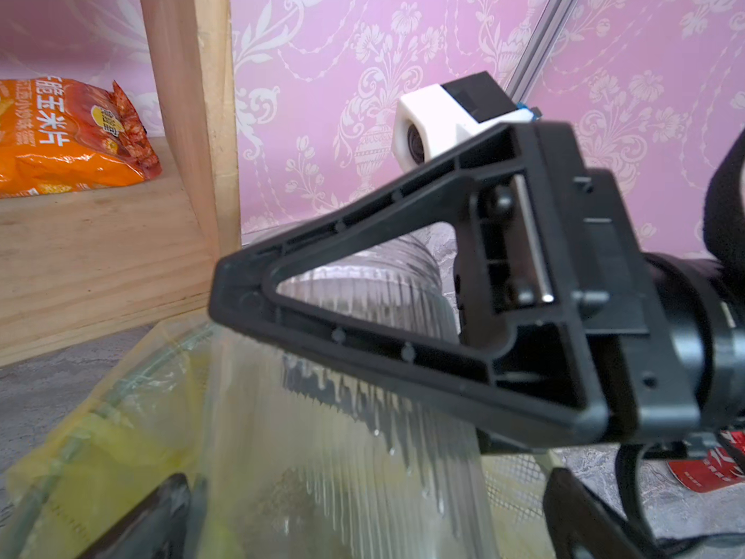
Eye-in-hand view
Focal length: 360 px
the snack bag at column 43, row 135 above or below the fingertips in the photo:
Above
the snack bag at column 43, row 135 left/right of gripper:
Left
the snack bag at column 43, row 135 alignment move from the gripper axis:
Left by 0.24 metres; up by 0.06 metres
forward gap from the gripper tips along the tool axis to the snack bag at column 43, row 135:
0.21 metres
